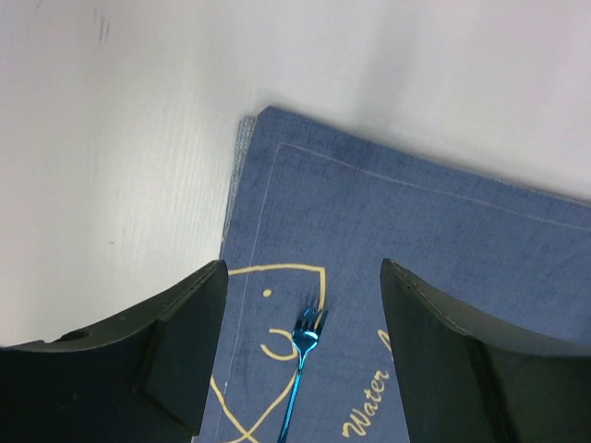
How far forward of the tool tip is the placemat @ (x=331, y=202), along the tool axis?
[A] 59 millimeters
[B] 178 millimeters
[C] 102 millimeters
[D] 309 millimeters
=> [C]
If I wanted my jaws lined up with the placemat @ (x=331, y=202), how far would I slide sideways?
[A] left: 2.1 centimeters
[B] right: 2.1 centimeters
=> [B]
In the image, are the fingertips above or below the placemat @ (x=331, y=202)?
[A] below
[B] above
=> [A]
